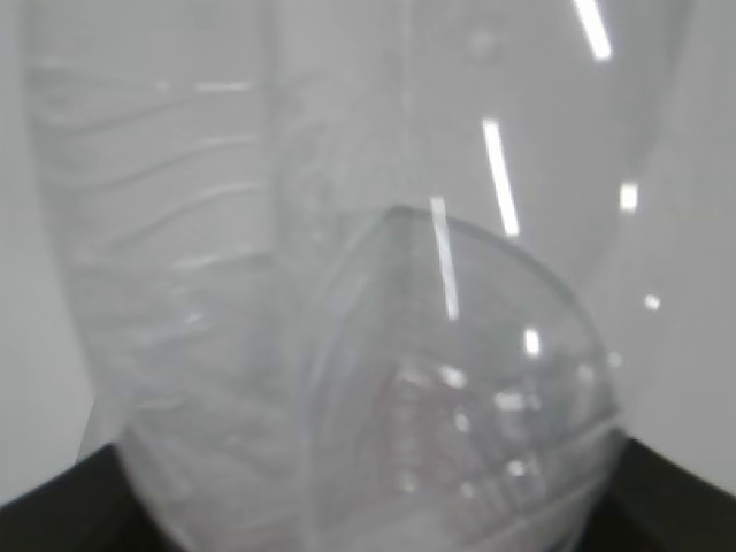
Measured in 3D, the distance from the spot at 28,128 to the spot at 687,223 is 15 inches.
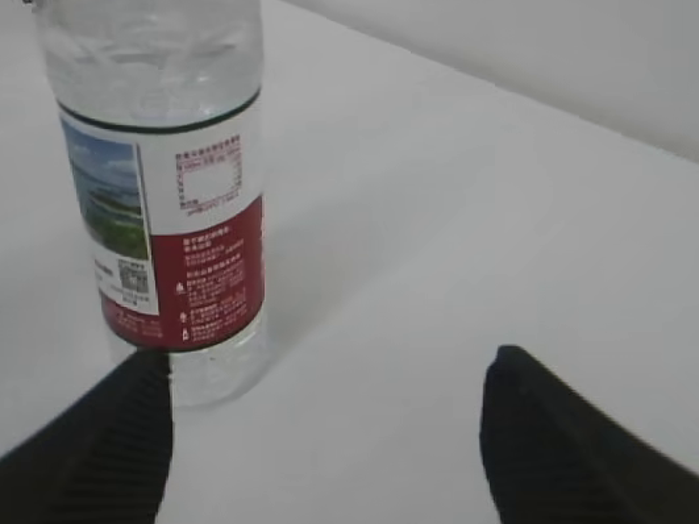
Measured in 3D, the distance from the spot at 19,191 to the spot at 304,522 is 10 inches.
